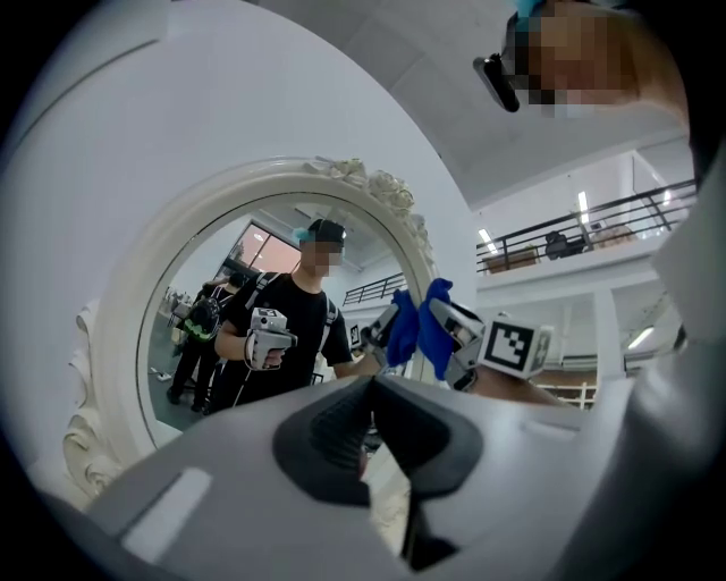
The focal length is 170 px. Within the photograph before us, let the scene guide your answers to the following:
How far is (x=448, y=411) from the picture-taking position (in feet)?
0.197

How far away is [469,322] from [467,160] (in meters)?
4.661

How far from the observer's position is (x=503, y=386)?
0.179m

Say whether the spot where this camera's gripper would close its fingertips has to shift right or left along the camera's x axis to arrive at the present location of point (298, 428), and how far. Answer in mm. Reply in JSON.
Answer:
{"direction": "left", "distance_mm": 33}

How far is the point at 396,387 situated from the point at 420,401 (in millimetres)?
21

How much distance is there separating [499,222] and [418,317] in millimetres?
5566

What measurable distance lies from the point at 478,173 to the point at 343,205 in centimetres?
466.9

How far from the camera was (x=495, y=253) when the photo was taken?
8.659 feet

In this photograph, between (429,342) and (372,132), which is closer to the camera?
(429,342)

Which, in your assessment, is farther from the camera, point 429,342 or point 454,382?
point 429,342

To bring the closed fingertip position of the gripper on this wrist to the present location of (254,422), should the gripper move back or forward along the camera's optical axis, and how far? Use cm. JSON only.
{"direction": "back", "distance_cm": 6.0}

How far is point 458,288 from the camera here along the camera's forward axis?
494 millimetres

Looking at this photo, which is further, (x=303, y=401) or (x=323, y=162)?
(x=323, y=162)

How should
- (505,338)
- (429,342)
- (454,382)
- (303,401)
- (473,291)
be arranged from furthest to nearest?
(473,291)
(429,342)
(454,382)
(505,338)
(303,401)

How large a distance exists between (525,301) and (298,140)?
283.0cm

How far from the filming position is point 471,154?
9.442ft

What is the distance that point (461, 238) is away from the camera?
1.934 ft

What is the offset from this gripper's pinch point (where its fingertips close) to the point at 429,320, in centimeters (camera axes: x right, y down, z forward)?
(10.6, 0.2, 19.0)

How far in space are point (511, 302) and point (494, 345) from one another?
105.67 inches

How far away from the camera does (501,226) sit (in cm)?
401.9

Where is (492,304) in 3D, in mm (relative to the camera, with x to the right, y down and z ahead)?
(1893, 218, 2241)

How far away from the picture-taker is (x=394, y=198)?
300mm

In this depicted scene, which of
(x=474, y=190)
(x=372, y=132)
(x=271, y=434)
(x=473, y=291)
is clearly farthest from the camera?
(x=474, y=190)

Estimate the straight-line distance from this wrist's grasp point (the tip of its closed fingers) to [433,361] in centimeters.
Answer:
20.8

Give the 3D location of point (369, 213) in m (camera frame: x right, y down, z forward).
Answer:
(0.004, -0.150, 0.319)

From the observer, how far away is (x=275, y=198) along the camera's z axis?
0.736 feet

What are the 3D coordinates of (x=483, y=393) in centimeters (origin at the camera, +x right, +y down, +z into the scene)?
(17.2, 15.2, 20.1)
